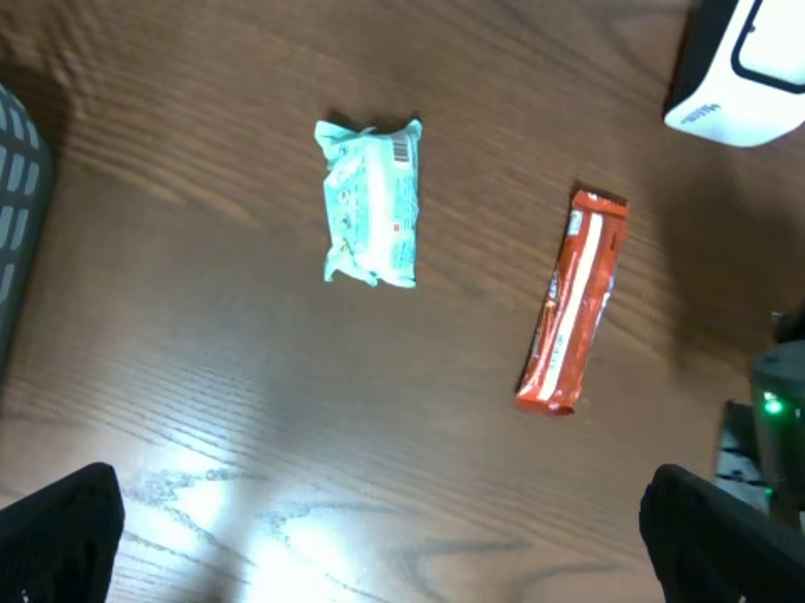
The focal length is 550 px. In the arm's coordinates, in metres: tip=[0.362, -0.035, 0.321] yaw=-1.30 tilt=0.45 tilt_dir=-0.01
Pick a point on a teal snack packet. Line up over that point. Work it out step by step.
Teal snack packet: pixel (373, 159)
Spot straight below the gripper: (318, 331)
Gap right in the image ≈ 0.036 m
Gap up in the image ≈ 0.125 m
Image right, in the arm's axes = (cos(yaw), sin(yaw)) = (cos(-1.30), sin(-1.30)) = (0.267, -0.964)
Image up, in the arm's axes = (-sin(yaw), cos(yaw)) = (0.964, 0.267)
Move = gap right × image right + gap up × image up = 0.036 × (0.267, -0.964) + 0.125 × (0.964, 0.267) = (0.130, -0.001) m
Target = tip + move = (0.362, -0.035) + (0.130, -0.001) = (0.492, -0.036) m
Distance to move = √(0.130² + (-0.001)²) = 0.130 m
Lined up before moving (within 0.02 m)? 0.130 ≥ 0.02, so no
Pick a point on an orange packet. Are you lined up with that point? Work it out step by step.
Orange packet: pixel (582, 282)
Spot straight below the gripper: (318, 331)
Gap right in the image ≈ 0.212 m
Gap up in the image ≈ 0.041 m
Image right, in the arm's axes = (cos(yaw), sin(yaw)) = (cos(-1.30), sin(-1.30)) = (0.267, -0.964)
Image up, in the arm's axes = (-sin(yaw), cos(yaw)) = (0.964, 0.267)
Move = gap right × image right + gap up × image up = 0.212 × (0.267, -0.964) + 0.041 × (0.964, 0.267) = (0.096, -0.193) m
Target = tip + move = (0.362, -0.035) + (0.096, -0.193) = (0.458, -0.228) m
Distance to move = √(0.096² + (-0.193)²) = 0.216 m
Lined up (within 0.02 m)? 0.216 ≥ 0.02, so no
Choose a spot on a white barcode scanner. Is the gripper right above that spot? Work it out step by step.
White barcode scanner: pixel (765, 44)
Spot straight below the gripper: (318, 331)
Gap right in the image ≈ 0.302 m
Gap up in the image ≈ 0.206 m
Image right, in the arm's axes = (cos(yaw), sin(yaw)) = (cos(-1.30), sin(-1.30)) = (0.267, -0.964)
Image up, in the arm's axes = (-sin(yaw), cos(yaw)) = (0.964, 0.267)
Move = gap right × image right + gap up × image up = 0.302 × (0.267, -0.964) + 0.206 × (0.964, 0.267) = (0.279, -0.236) m
Target = tip + move = (0.362, -0.035) + (0.279, -0.236) = (0.641, -0.271) m
Distance to move = √(0.279² + (-0.236)²) = 0.365 m
Lined up (within 0.02 m)? 0.365 ≥ 0.02, so no
